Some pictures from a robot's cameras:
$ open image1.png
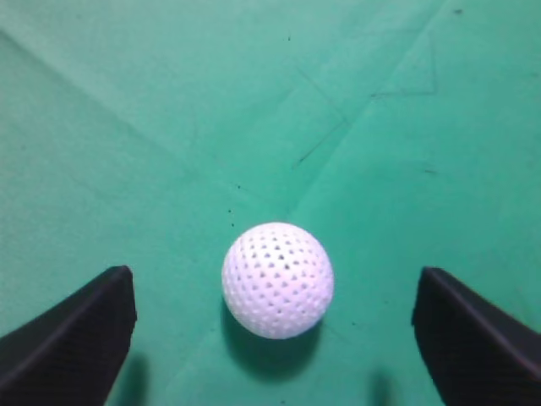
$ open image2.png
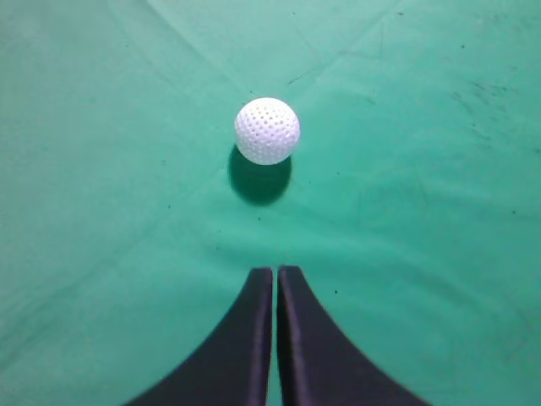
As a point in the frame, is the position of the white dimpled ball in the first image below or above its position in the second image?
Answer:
Below
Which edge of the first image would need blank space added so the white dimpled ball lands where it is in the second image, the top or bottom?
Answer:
Bottom
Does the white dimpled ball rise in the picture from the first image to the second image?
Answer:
Yes
